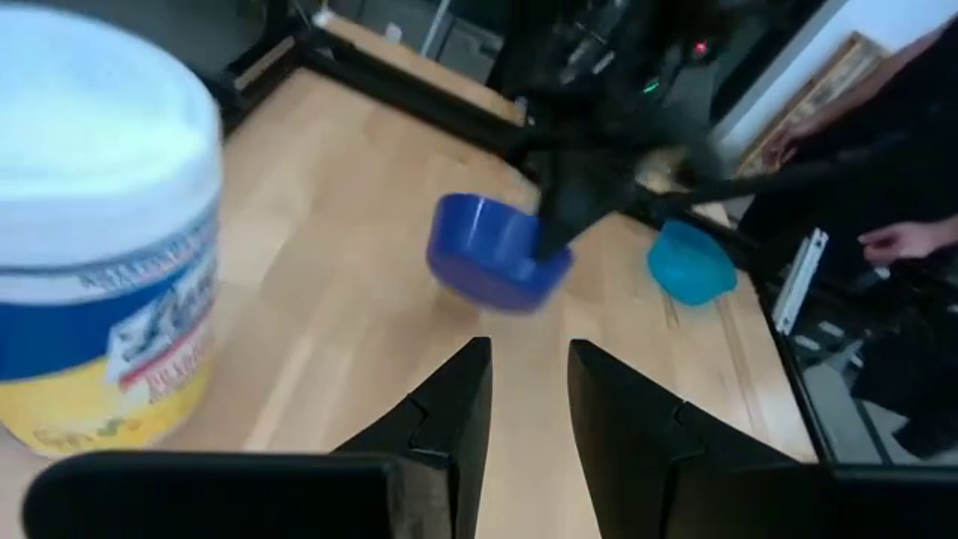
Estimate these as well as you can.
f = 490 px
1. I need the approach-axis distance from the fingertips to the dark blue bowl at column 484, row 264.
[A] 144 millimeters
[B] 212 millimeters
[B] 212 millimeters
2. The dark blue bowl at column 484, row 264, left of the hand or right of it?
[A] left
[B] right
[A] left
